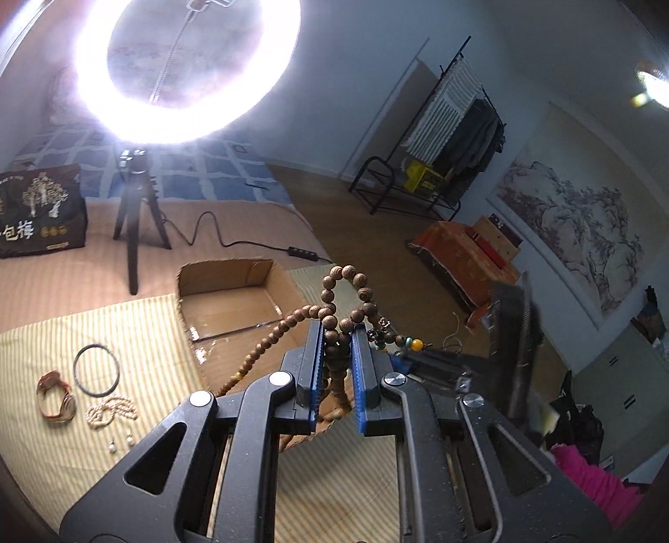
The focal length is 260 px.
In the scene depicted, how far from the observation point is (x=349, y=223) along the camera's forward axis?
5.335ft

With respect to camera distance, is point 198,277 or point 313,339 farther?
point 198,277

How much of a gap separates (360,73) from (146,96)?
1800 mm

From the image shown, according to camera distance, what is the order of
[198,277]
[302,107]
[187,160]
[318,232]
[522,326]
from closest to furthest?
1. [522,326]
2. [198,277]
3. [187,160]
4. [318,232]
5. [302,107]

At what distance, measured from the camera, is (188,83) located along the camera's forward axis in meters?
0.193

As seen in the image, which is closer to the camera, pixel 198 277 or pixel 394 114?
pixel 198 277

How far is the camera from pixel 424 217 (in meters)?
2.671

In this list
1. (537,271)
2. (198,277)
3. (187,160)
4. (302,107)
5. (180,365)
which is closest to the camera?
(180,365)

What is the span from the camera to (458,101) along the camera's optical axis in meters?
1.589

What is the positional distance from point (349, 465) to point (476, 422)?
1.013ft

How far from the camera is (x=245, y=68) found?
20.0cm

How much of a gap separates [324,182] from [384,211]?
1.861 ft

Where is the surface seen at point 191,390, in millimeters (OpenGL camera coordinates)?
(-173, -152, -247)

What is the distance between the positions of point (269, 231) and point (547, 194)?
3150mm

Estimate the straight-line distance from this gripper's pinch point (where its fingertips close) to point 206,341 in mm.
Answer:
253

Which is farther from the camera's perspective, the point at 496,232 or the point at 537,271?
the point at 537,271

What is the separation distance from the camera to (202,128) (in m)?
0.236

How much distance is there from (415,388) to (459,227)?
1.964 metres

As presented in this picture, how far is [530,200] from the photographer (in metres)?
2.341

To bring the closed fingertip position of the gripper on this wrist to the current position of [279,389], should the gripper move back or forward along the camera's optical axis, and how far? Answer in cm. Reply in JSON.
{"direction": "back", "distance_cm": 5.8}

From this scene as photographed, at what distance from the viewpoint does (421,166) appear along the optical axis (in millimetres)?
1999

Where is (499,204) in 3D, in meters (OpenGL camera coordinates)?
(2.016, 0.728, -2.646)

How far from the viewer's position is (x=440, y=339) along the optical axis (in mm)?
1171

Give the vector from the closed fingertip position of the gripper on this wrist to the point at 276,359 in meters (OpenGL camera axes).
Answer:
(-0.083, -0.100, -0.211)

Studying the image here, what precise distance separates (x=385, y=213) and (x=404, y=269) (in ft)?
2.373

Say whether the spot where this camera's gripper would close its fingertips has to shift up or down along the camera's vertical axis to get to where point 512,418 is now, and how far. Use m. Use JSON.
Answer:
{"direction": "down", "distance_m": 0.052}

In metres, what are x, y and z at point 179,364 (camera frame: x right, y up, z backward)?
(-0.195, -0.126, -0.263)
